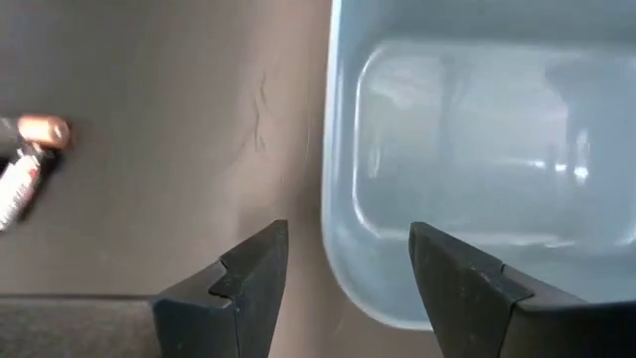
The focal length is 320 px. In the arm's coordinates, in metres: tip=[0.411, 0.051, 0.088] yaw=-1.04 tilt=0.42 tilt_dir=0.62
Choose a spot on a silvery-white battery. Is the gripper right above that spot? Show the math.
Silvery-white battery: pixel (21, 175)
Spot straight below the gripper: (344, 225)
Gap right in the picture ≈ -0.177 m
Gap up in the picture ≈ 0.028 m
Picture right, in the arm's axes = (cos(yaw), sin(yaw)) = (cos(-1.04), sin(-1.04)) = (0.506, -0.862)
Picture up, in the arm's axes = (-sin(yaw), cos(yaw)) = (0.862, 0.506)
Move = gap right × picture right + gap up × picture up = -0.177 × (0.506, -0.862) + 0.028 × (0.862, 0.506) = (-0.065, 0.167) m
Goal = tip + move = (0.411, 0.051) + (-0.065, 0.167) = (0.346, 0.218) m
Length of the move = √((-0.065)² + 0.167²) = 0.179 m
Lined up (within 0.02 m)? 0.179 ≥ 0.02, so no
